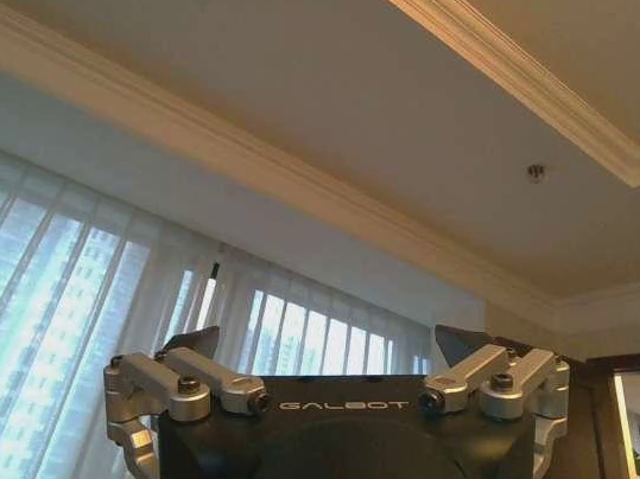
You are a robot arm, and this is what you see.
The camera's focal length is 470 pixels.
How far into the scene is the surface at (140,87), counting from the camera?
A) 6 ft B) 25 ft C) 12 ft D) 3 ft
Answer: A)
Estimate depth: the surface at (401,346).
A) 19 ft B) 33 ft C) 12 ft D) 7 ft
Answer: C)
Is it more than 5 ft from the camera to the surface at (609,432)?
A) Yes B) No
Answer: A)
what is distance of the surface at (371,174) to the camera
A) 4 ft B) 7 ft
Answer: B)
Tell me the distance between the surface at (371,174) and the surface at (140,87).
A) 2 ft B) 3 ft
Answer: B)
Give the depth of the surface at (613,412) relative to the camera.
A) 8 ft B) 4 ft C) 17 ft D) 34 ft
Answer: A)
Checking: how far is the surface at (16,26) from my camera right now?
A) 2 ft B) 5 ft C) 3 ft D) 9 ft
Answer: B)
